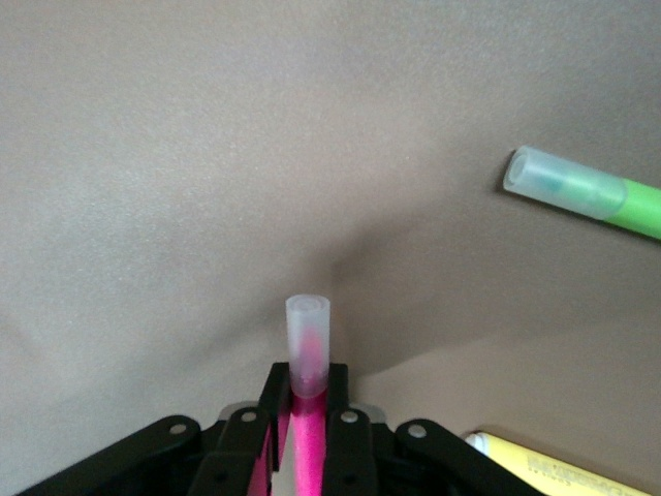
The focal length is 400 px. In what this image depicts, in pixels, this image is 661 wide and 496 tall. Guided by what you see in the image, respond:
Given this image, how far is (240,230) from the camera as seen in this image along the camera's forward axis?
160 mm

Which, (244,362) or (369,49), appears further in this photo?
(244,362)

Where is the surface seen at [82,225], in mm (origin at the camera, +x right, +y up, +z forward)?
(-104, 11, 165)

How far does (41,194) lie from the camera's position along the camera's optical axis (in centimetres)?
16.1

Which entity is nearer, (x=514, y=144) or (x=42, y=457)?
(x=514, y=144)

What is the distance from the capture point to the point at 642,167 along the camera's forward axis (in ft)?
0.455

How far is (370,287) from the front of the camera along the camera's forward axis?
6.44 inches

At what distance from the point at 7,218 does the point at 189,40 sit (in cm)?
10.9

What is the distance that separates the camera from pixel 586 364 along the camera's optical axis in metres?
0.167

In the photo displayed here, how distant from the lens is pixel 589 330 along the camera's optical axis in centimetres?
16.1

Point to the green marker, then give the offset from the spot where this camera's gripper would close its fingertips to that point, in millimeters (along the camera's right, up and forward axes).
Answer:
[590, 192], offset (96, 82, -32)

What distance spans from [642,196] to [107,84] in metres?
0.191

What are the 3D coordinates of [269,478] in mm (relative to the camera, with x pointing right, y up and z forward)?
(-20, -69, 122)

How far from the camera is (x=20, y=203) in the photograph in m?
0.163

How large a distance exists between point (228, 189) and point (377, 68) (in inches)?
2.75

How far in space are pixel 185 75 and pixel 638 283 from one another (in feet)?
0.612

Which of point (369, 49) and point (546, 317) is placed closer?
point (369, 49)

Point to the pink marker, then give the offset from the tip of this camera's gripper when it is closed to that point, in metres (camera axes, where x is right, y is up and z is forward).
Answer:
[307,439], offset (0.000, -0.013, -0.005)

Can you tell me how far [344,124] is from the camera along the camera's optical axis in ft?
0.468
